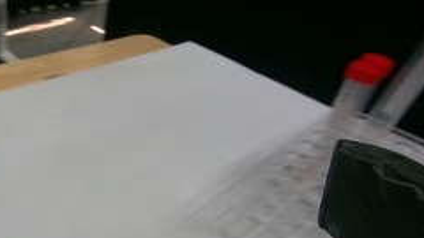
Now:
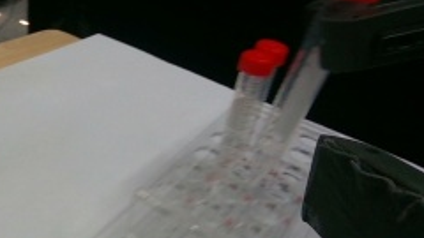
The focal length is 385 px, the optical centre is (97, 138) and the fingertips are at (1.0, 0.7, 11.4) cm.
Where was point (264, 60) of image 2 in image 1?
[371, 70]
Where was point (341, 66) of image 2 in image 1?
out of view
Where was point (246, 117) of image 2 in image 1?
[345, 122]
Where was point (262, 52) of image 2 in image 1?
[369, 63]
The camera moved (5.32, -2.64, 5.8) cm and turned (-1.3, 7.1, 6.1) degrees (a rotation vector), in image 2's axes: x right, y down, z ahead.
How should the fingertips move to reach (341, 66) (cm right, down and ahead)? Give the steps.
Same point in image 1: out of view, so can't triangulate
Depth ~ 16.1 cm
Right of the camera = (x - centre x) * depth / focal length = (341 - 97) * 16.1 / 385 = 10.2 cm
Down from the camera = (y - centre y) * depth / focal length = (66 - 138) * 16.1 / 385 = -3.0 cm
Offset = (right, down, depth) - fingertips = (10.2, -3.0, 16.1) - (1.0, 0.7, 11.4) = (9.2, -3.7, 4.7) cm
Between the fingers? no
